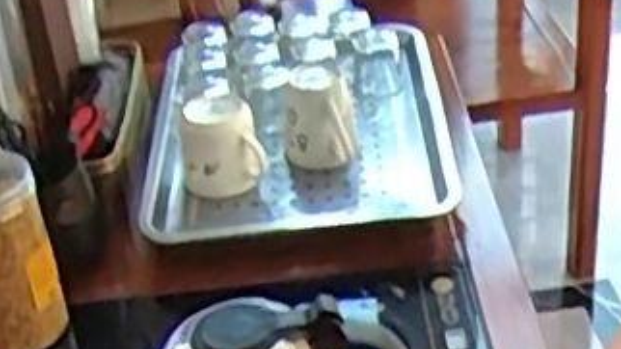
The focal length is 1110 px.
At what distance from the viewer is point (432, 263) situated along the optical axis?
0.984 meters

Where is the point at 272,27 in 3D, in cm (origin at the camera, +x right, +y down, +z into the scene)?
(-4.0, -15.9, 121.2)

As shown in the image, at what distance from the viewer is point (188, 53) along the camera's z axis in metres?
1.174

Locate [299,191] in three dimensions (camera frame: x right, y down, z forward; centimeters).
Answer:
(-1.0, 1.6, 103.7)

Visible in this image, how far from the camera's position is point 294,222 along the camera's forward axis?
975 mm

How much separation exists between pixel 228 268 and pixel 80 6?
375 millimetres

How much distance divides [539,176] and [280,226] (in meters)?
1.457

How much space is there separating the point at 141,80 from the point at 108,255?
21.1 centimetres

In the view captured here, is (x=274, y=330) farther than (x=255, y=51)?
No

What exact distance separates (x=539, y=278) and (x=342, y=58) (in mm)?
939

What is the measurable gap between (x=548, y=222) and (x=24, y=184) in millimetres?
1574

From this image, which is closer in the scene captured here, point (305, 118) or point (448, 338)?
point (448, 338)

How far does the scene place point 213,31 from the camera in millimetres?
1187

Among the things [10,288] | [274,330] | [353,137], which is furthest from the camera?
[353,137]

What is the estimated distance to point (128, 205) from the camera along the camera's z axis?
1057mm

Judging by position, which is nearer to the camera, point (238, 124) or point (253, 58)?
point (238, 124)

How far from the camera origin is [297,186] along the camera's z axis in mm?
1045

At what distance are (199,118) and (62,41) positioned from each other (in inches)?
9.93

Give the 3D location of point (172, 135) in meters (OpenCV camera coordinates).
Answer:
(-0.139, -0.039, 1.140)

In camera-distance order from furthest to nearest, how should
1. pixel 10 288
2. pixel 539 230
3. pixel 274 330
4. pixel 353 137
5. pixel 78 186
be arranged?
pixel 539 230 > pixel 353 137 > pixel 78 186 > pixel 10 288 > pixel 274 330

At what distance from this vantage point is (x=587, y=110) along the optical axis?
191.5 cm

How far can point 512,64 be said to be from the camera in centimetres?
212.6

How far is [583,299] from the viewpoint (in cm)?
200.4
